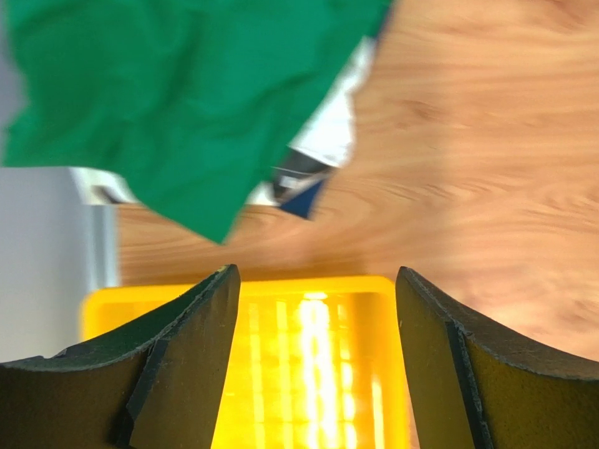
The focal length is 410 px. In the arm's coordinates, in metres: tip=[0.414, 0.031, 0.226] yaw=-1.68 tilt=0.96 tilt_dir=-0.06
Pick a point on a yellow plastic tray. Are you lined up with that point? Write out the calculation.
Yellow plastic tray: pixel (317, 290)
Going straight down, the gripper lands at: (336, 270)
Gap right in the image ≈ -0.012 m
Gap up in the image ≈ -0.014 m
Image right, in the arm's axes = (cos(yaw), sin(yaw)) = (cos(-1.68), sin(-1.68)) = (-0.109, -0.994)
Image up, in the arm's axes = (-sin(yaw), cos(yaw)) = (0.994, -0.109)
Move = gap right × image right + gap up × image up = -0.012 × (-0.109, -0.994) + (-0.014) × (0.994, -0.109) = (-0.013, 0.013) m
Goal = tip + move = (0.414, 0.031) + (-0.013, 0.013) = (0.401, 0.044) m
Length of the move = √((-0.013)² + 0.013²) = 0.018 m
Lined up (within 0.02 m)? 0.018 < 0.02, so yes
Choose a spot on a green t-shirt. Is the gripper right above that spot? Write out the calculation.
Green t-shirt: pixel (177, 93)
Going straight down, the gripper lands at: (336, 270)
Gap right in the image ≈ -0.097 m
Gap up in the image ≈ 0.111 m
Image right, in the arm's axes = (cos(yaw), sin(yaw)) = (cos(-1.68), sin(-1.68)) = (-0.109, -0.994)
Image up, in the arm's axes = (-sin(yaw), cos(yaw)) = (0.994, -0.109)
Move = gap right × image right + gap up × image up = -0.097 × (-0.109, -0.994) + 0.111 × (0.994, -0.109) = (0.121, 0.084) m
Goal = tip + move = (0.414, 0.031) + (0.121, 0.084) = (0.535, 0.115) m
Length of the move = √(0.121² + 0.084²) = 0.147 m
Lined up (within 0.02 m)? 0.147 ≥ 0.02, so no
